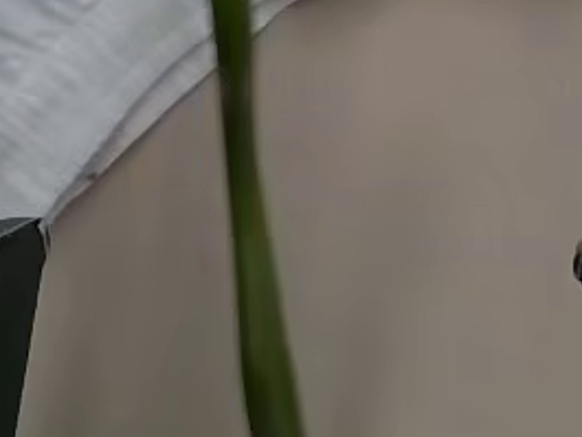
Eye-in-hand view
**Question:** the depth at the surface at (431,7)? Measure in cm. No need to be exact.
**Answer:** about 27 centimetres

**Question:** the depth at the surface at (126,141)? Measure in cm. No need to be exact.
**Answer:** about 22 centimetres

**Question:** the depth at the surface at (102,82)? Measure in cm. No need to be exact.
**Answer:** about 21 centimetres

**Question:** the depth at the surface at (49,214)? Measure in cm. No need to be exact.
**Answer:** about 21 centimetres

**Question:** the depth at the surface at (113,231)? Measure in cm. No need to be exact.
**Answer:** about 23 centimetres

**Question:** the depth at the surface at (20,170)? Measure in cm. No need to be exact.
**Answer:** about 20 centimetres

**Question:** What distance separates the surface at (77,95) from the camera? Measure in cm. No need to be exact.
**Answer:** about 21 centimetres

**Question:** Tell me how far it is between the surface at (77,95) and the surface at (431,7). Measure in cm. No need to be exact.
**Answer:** about 12 centimetres

